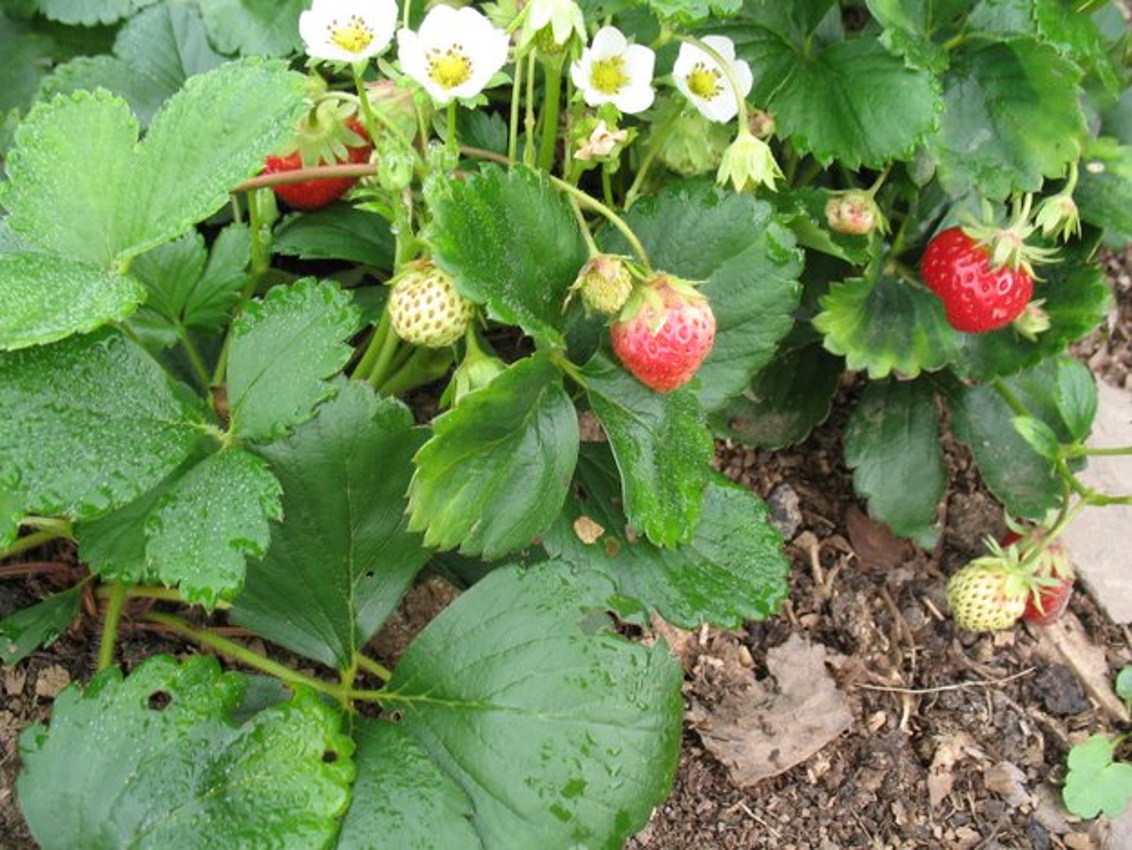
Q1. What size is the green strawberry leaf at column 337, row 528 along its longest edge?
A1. 7.2 centimeters

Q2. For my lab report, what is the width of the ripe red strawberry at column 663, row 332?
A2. 2.8 centimeters

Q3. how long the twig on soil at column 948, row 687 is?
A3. 5.8 centimeters

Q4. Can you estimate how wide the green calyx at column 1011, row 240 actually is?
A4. 2.5 centimeters

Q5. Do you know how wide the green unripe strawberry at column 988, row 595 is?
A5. 2.2 centimeters

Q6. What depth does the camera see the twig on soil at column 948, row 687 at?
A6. 60.0 centimeters

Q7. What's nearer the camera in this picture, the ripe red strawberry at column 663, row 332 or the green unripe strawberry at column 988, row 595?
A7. the ripe red strawberry

